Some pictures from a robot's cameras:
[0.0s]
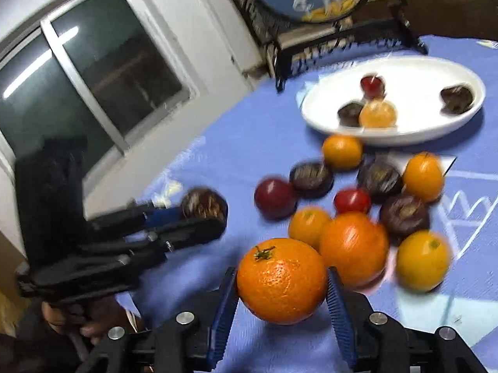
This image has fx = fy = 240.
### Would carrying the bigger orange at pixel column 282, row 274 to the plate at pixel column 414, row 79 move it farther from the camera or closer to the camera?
Farther.

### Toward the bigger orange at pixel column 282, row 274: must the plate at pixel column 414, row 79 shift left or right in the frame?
Left.

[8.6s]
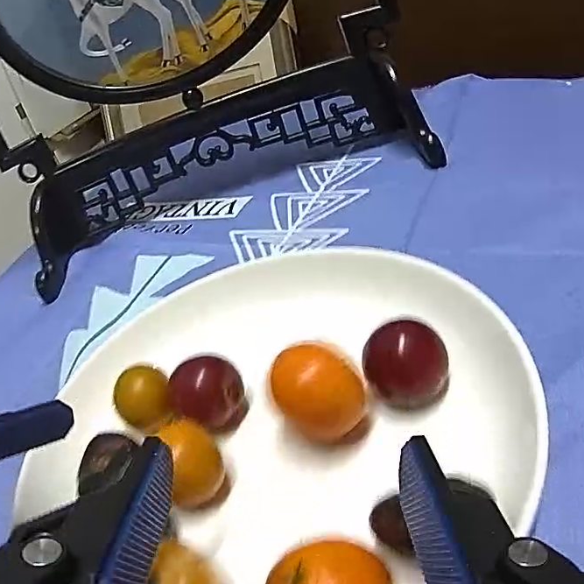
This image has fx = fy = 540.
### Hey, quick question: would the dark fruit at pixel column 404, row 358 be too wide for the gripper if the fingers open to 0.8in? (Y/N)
Y.

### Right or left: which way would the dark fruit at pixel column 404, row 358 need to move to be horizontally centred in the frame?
Left.

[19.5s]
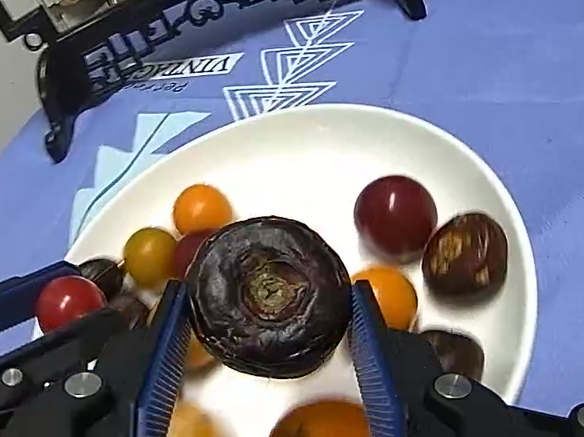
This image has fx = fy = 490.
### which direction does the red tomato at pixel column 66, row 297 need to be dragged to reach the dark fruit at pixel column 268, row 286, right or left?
Right.

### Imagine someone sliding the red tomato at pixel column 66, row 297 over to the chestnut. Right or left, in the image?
Right.

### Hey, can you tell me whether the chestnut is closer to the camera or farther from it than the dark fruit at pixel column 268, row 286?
Farther.

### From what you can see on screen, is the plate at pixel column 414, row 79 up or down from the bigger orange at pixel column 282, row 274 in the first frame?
Up.

